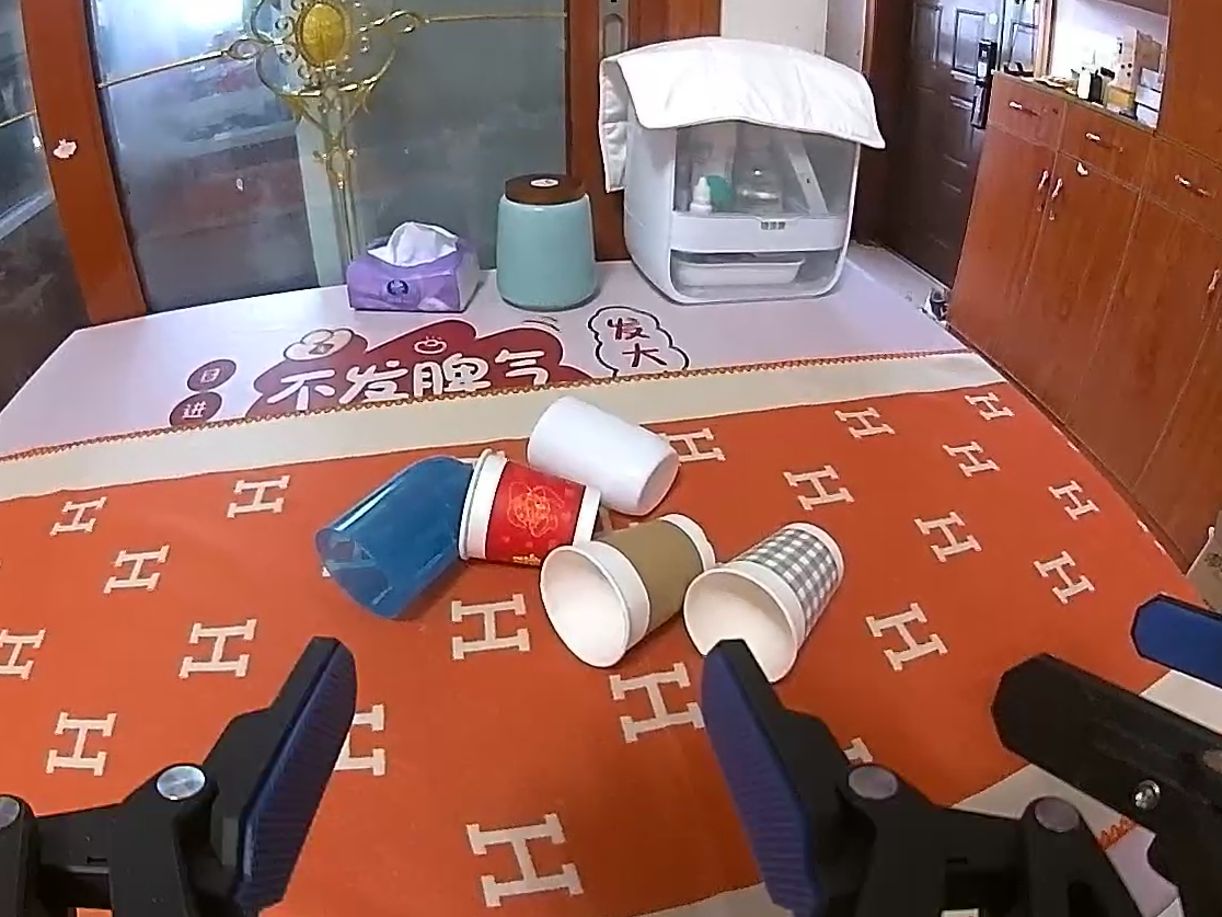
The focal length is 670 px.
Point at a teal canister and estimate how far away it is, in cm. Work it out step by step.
Position in the image: (543, 238)
Edges: (496, 243), (594, 243)
Apparent size = 594 - 496 = 98 px
Actual size ≈ 10.7 cm
Depth = focal length × actual size / apparent size = 670 × 10.7 / 98 = 73.2 cm
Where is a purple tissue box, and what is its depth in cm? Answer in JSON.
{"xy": [411, 272], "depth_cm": 72.4}
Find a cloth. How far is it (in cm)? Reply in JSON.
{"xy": [750, 87], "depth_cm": 59.4}
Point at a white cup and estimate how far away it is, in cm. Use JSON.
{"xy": [602, 454], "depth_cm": 45.1}
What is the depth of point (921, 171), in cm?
291.3
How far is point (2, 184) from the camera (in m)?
1.538
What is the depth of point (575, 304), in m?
0.747
